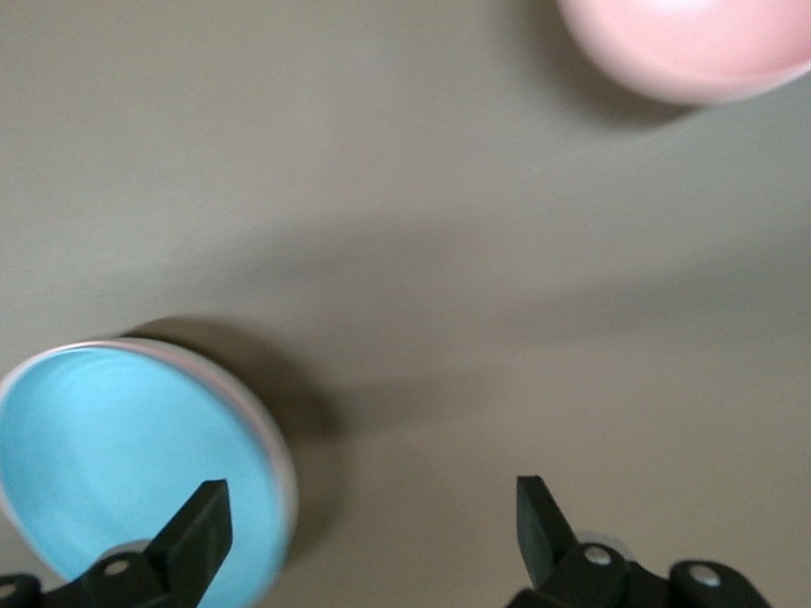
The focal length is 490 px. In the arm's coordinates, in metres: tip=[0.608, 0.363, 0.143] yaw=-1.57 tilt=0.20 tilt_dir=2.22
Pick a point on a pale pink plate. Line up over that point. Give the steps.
Pale pink plate: pixel (686, 51)
Where the gripper would land: (426, 349)
Offset right in the picture: about 0.127 m
Offset up in the picture: about 0.158 m
Picture right, in the arm's axes = (cos(yaw), sin(yaw)) = (cos(-1.57), sin(-1.57)) = (0.001, -1.000)
Picture up, in the arm's axes = (-sin(yaw), cos(yaw)) = (1.000, 0.001)
Move = offset right * picture right + offset up * picture up = 0.127 * (0.001, -1.000) + 0.158 * (1.000, 0.001) = (0.158, -0.127) m
New position = tip + move = (0.608, 0.363) + (0.158, -0.127) = (0.766, 0.236) m
Length of the move = sqrt(0.158^2 + (-0.127)^2) = 0.203 m
Lined up before moving (within 0.02 m)? 0.203 >= 0.02, so no
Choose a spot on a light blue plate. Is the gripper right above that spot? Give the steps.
Light blue plate: pixel (110, 433)
Where the gripper would land: (426, 349)
Offset right in the picture: about -0.198 m
Offset up in the picture: about -0.053 m
Picture right, in the arm's axes = (cos(yaw), sin(yaw)) = (cos(-1.57), sin(-1.57)) = (0.001, -1.000)
Picture up, in the arm's axes = (-sin(yaw), cos(yaw)) = (1.000, 0.001)
Move = offset right * picture right + offset up * picture up = -0.198 * (0.001, -1.000) + (-0.053) * (1.000, 0.001) = (-0.053, 0.198) m
New position = tip + move = (0.608, 0.363) + (-0.053, 0.198) = (0.555, 0.561) m
Length of the move = sqrt((-0.053)^2 + 0.198^2) = 0.205 m
Lined up (within 0.02 m)? 0.205 >= 0.02, so no
